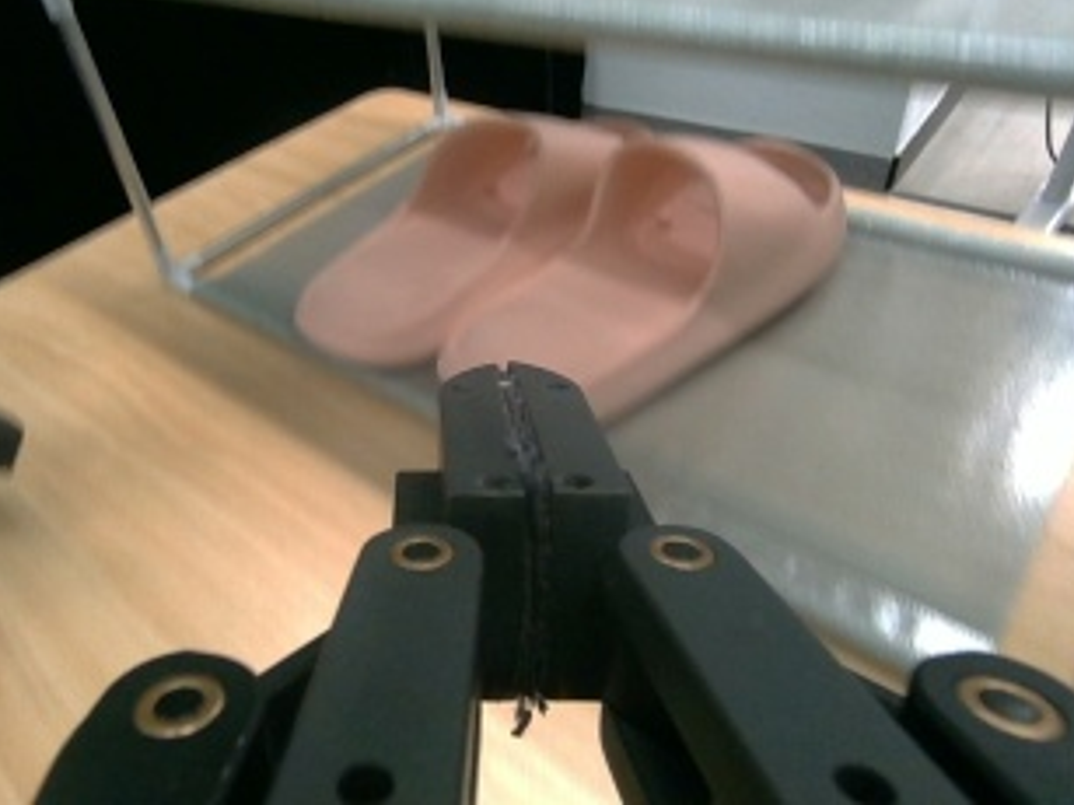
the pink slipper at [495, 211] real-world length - 171 millimetres
